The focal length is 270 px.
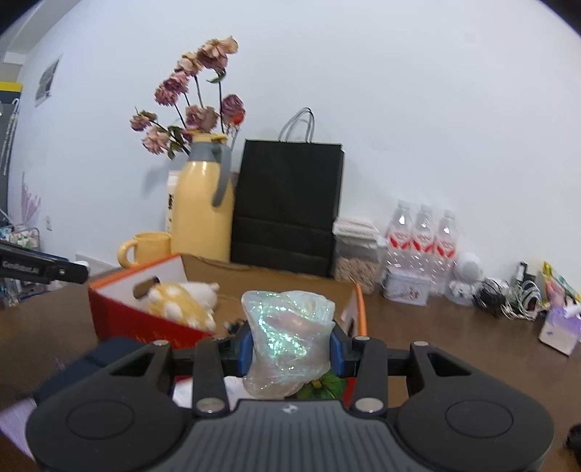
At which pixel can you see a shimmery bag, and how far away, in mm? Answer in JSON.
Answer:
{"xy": [288, 341], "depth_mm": 118}

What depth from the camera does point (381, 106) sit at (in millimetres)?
606

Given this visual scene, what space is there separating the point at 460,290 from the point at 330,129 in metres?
0.55

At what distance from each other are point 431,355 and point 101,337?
36.3 centimetres

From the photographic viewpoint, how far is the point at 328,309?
5.10 inches

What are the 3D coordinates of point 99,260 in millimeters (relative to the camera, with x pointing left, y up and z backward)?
(874, 9, -1007)

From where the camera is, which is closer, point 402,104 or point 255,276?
point 255,276

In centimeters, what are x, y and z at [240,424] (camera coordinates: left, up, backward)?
(1.1, -3.5, -4.9)

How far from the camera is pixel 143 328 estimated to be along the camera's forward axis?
25.0 centimetres

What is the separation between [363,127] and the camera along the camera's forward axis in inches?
24.92

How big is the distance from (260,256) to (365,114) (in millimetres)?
470

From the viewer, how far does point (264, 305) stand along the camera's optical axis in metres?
0.12

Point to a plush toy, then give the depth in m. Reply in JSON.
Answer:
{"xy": [181, 303], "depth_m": 0.320}

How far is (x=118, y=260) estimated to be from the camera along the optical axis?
1.659 feet

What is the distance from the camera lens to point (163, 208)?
84.9 centimetres

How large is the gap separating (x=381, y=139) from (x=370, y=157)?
60 millimetres

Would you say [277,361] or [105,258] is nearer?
[277,361]

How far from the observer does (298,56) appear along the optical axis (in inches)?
24.56

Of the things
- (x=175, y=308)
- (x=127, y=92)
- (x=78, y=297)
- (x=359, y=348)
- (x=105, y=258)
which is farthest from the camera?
(x=105, y=258)
